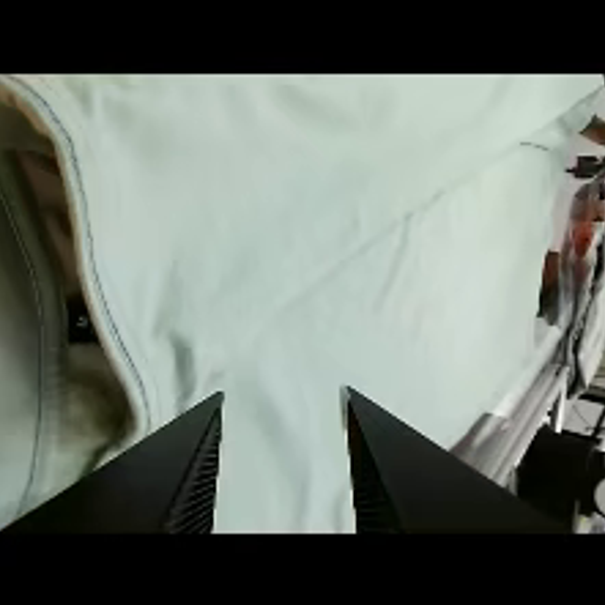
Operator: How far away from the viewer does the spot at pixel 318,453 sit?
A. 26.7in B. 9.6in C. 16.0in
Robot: C
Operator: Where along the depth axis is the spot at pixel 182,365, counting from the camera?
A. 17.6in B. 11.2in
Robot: B
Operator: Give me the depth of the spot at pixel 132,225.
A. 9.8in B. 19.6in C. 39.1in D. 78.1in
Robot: A
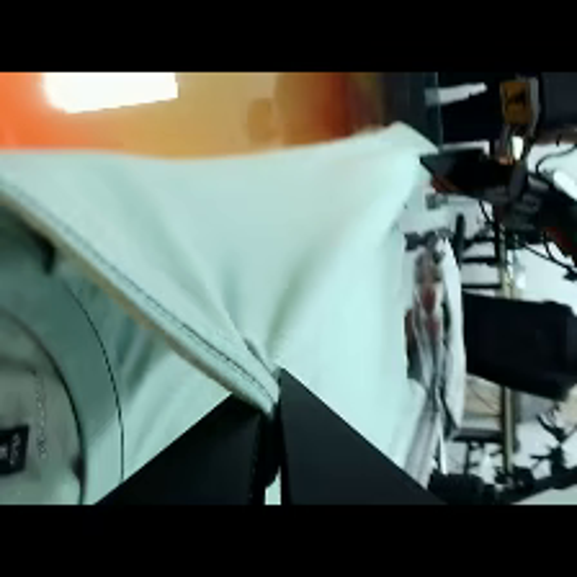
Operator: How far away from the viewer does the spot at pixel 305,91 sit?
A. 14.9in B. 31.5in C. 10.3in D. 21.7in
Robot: D
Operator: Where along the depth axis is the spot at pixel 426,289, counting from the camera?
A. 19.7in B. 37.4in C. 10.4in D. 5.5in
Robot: B
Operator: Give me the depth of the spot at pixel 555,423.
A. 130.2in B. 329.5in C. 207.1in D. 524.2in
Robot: A
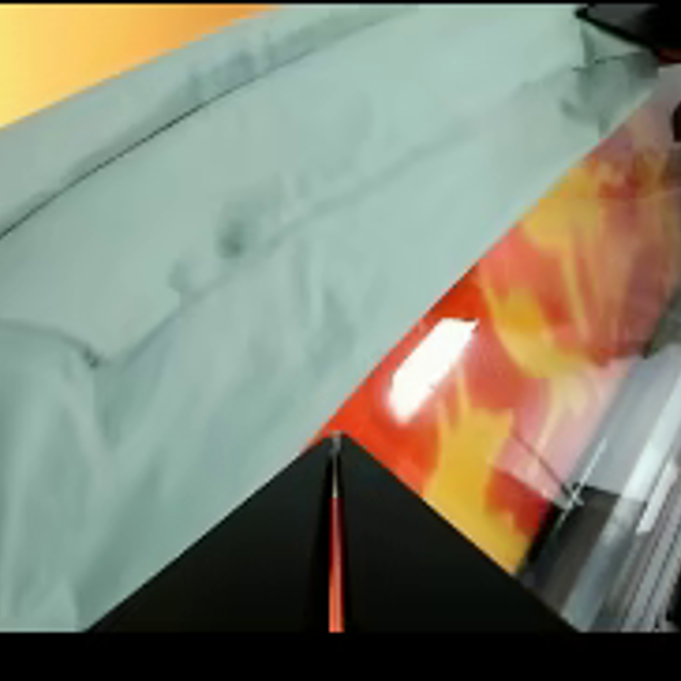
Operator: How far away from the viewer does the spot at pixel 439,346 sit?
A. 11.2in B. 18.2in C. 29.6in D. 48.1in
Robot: B
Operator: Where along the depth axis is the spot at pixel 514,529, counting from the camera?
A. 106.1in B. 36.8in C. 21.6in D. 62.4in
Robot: C
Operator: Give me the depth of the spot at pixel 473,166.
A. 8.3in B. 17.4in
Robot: B
